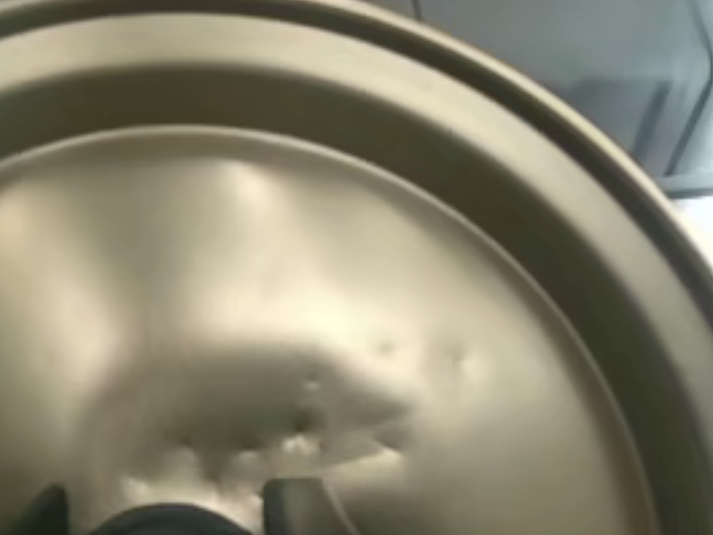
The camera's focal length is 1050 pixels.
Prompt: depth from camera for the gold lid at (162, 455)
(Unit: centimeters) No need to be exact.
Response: Close to 14 cm.

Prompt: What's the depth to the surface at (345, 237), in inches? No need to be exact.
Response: Approximately 6 in.

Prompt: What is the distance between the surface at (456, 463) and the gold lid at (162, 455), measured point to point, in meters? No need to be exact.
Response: Straight line: 0.04 m.

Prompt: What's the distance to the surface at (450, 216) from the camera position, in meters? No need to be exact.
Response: The camera is 0.15 m from the surface at (450, 216).

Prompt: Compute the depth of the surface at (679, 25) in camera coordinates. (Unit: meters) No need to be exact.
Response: The depth is 1.92 m.

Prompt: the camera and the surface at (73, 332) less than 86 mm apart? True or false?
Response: False

